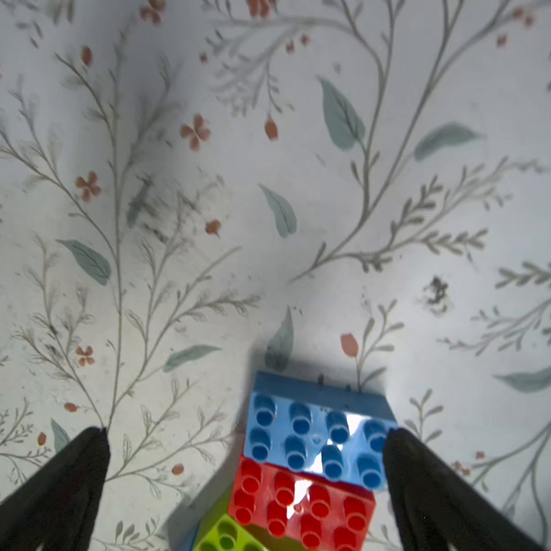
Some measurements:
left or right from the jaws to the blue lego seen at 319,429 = right
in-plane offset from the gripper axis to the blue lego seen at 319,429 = right by 3.1 centimeters and down by 3.5 centimeters
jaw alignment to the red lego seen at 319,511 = right by 3.2 centimeters and down by 6.9 centimeters
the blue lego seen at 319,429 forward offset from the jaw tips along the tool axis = 3.3 centimeters
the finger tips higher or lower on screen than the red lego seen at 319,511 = higher
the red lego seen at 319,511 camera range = 14.2 centimeters
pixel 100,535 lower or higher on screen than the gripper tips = lower
